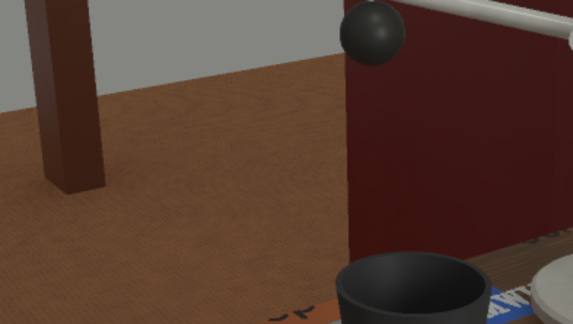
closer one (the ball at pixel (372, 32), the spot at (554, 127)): ball at pixel (372, 32)
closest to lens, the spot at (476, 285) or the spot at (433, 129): spot at (476, 285)
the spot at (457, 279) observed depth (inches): 20
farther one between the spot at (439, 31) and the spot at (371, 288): spot at (439, 31)
